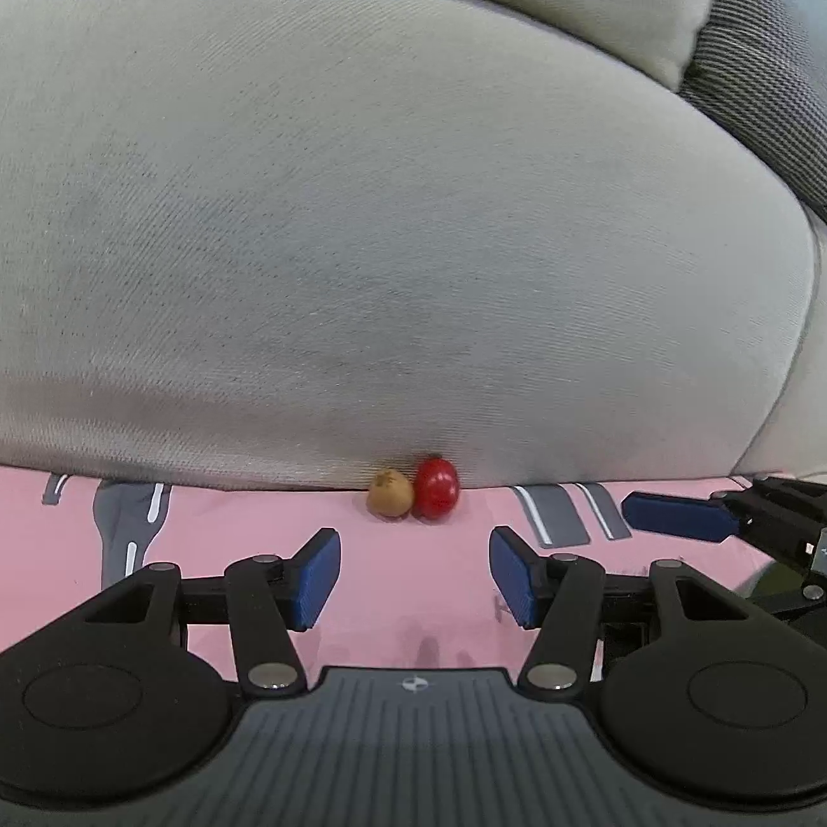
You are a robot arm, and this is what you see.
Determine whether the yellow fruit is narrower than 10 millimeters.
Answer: no
